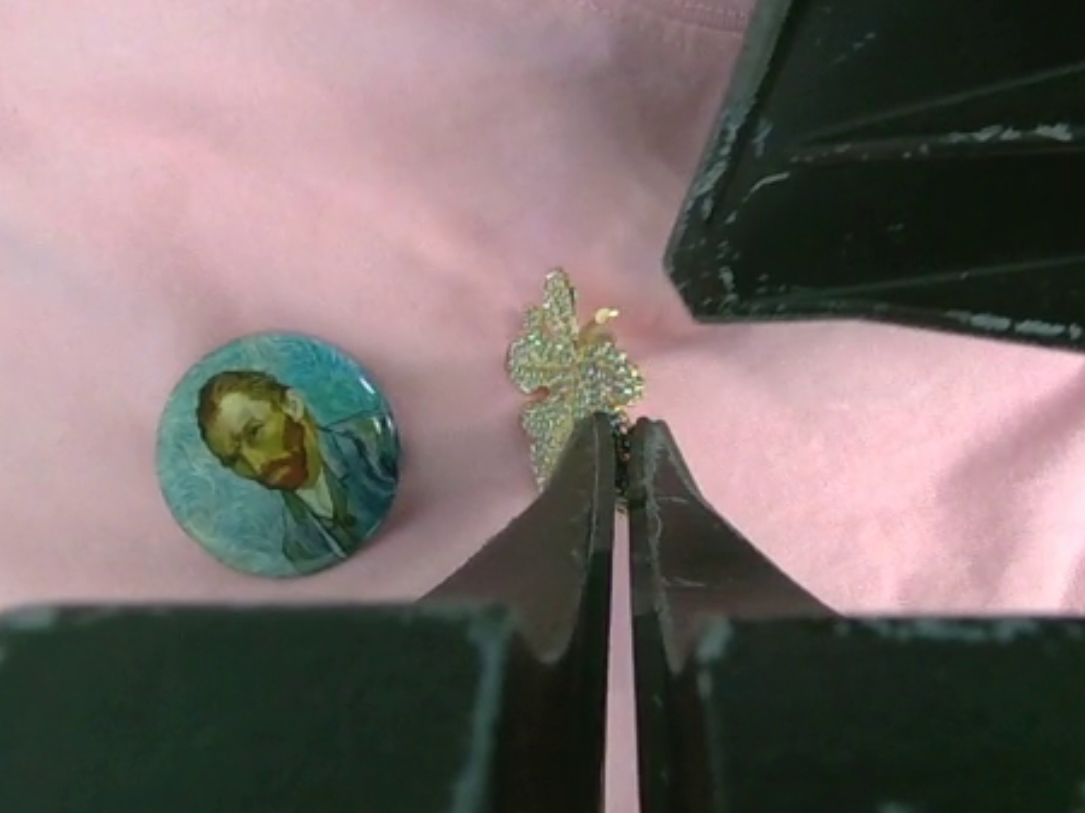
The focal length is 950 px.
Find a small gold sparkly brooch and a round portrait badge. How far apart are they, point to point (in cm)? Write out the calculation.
Small gold sparkly brooch: at (575, 375), depth ≈ 16.6 cm
Round portrait badge: at (276, 440), depth ≈ 16.5 cm
Gap in the image plane ≈ 5.4 cm
Depth gap = 16.6 − 16.5 = 0.1 cm
Total distance = √(gap in the image plane² + depth gap²) = √(5.4² + 0.1²) = 5.4 cm
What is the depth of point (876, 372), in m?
0.170
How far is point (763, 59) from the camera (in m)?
0.105
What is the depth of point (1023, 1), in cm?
8.7
